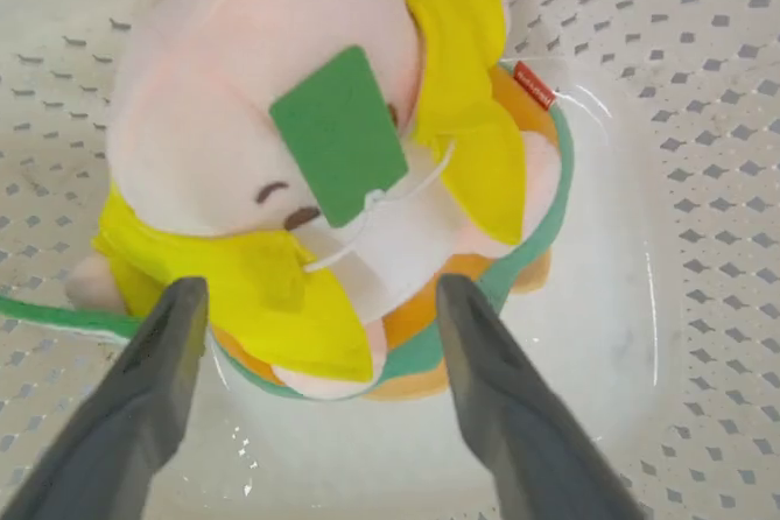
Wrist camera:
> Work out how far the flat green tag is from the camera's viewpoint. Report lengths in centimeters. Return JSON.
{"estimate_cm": 11.1}
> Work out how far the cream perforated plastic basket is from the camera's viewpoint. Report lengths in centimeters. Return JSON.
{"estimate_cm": 18.8}
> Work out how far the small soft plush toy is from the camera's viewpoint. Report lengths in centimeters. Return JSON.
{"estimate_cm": 10.9}
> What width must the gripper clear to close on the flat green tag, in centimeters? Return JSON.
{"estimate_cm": 2.1}
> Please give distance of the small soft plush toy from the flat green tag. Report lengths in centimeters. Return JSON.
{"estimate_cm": 1.7}
